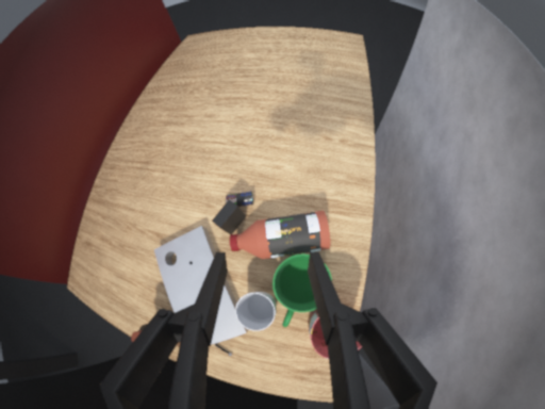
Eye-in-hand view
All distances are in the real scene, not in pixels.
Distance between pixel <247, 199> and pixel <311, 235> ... 14.0 cm
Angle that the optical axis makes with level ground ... 71°
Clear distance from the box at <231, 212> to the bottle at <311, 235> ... 1.0 cm
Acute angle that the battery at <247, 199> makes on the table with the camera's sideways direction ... 6°
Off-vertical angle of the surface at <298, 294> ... 90°
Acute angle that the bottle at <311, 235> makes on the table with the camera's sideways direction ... 7°
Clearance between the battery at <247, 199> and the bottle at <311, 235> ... 4.2 cm
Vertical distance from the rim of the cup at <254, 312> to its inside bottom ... 6.2 cm
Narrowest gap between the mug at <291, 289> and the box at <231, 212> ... 11.2 cm
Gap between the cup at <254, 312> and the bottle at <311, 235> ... 5.5 cm
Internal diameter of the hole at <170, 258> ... 2.9 cm
